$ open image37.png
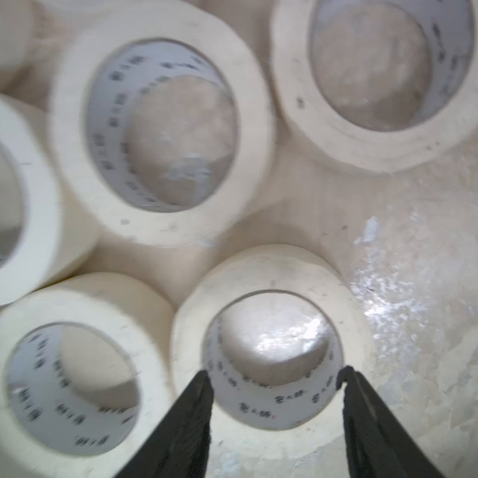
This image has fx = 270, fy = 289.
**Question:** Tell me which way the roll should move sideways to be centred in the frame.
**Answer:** right

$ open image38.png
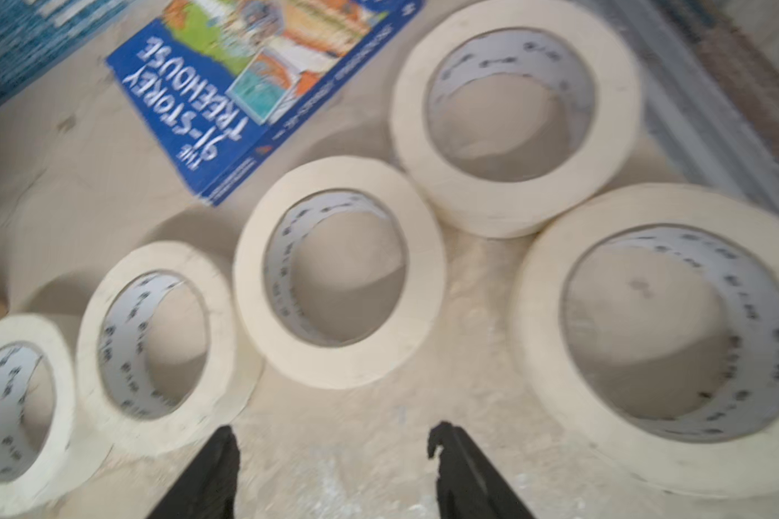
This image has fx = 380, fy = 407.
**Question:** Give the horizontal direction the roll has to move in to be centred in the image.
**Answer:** left

